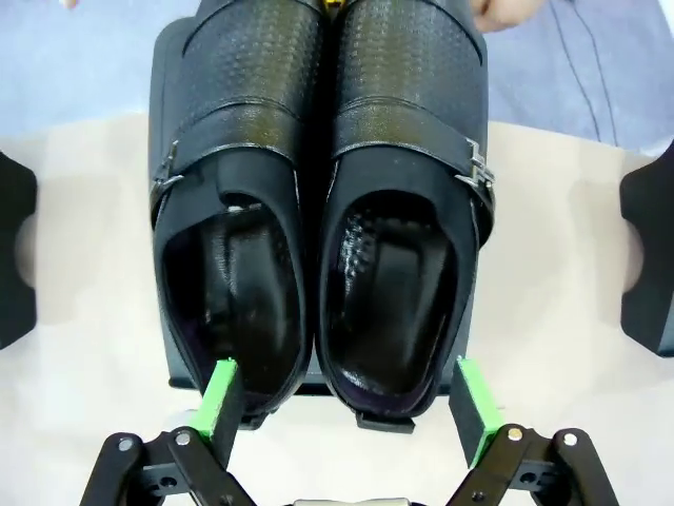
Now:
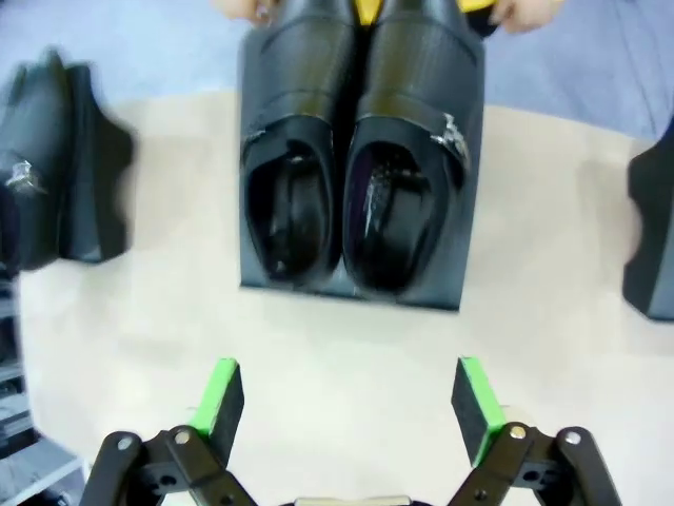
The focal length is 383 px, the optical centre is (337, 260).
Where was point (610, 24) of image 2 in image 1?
[547, 25]
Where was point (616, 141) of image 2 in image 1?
[608, 155]
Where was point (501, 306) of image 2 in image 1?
[494, 361]
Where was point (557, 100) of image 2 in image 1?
[496, 106]
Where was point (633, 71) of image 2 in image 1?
[572, 70]
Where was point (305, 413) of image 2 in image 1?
out of view
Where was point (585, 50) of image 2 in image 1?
[522, 52]
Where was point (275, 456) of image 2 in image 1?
out of view
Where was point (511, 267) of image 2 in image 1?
[502, 315]
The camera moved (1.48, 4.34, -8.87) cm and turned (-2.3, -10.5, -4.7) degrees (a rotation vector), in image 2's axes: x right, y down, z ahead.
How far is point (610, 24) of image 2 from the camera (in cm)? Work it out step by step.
Same point in image 1: (547, 25)
Lens distortion: too large to triangulate
Estimated depth ≈ 102.7 cm
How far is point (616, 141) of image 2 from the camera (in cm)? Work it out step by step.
Same point in image 1: (608, 155)
Lens distortion: too large to triangulate
Estimated depth ≈ 34.3 cm
